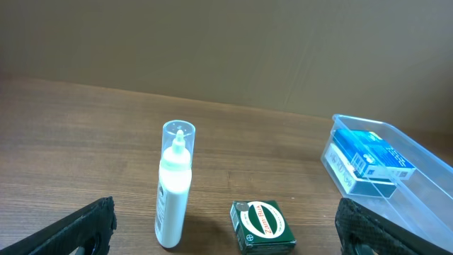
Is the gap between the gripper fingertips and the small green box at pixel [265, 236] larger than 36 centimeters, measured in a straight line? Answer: no
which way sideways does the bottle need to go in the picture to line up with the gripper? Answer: right
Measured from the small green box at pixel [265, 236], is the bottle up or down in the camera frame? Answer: up
